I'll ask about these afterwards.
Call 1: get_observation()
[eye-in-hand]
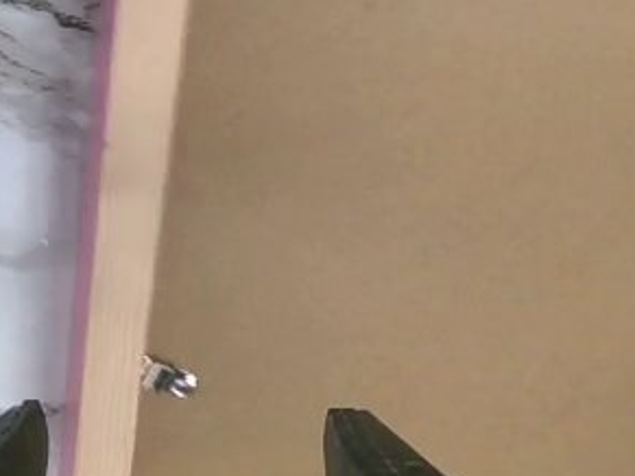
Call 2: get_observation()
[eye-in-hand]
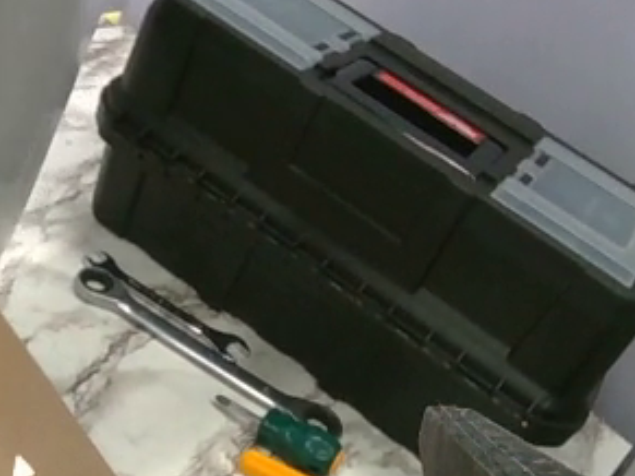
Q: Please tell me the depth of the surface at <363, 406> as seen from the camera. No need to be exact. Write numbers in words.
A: twenty-six inches
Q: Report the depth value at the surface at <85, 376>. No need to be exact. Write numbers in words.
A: twenty-three inches
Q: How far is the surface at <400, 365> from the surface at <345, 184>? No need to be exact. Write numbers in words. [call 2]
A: five inches
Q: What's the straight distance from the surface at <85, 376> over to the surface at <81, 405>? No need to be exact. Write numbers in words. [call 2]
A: one inch
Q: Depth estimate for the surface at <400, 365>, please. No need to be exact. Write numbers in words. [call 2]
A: twenty-four inches
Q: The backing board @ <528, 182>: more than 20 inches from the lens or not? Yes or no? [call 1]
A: no
